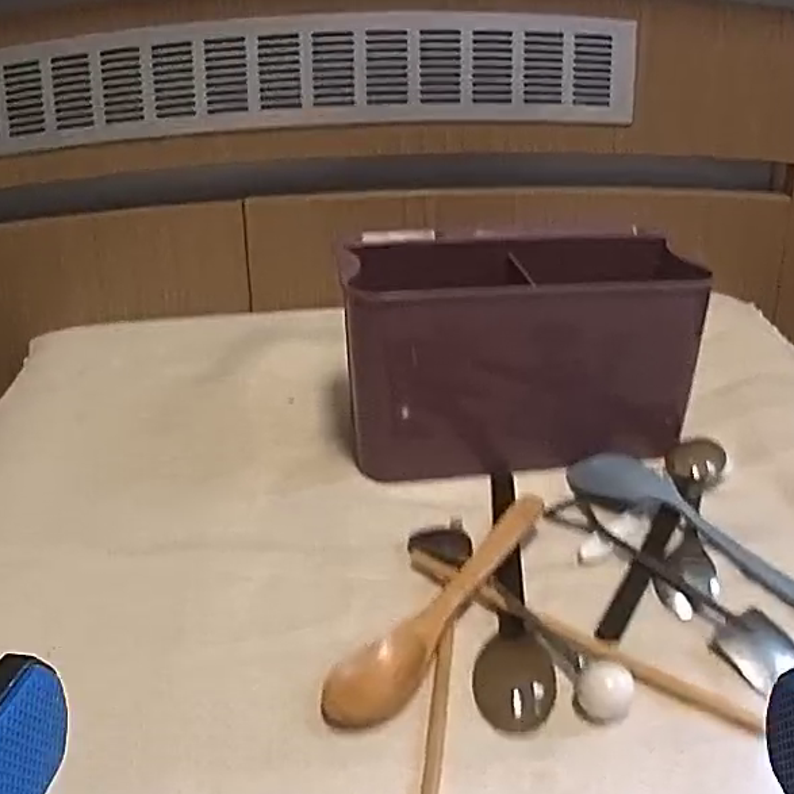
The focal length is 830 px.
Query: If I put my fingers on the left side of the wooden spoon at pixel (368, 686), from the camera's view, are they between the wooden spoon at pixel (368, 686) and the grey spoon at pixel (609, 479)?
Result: no
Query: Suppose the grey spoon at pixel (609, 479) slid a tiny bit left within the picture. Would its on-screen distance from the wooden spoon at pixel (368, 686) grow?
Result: no
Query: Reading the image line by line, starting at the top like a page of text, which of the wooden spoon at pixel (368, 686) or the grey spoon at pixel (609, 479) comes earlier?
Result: the grey spoon
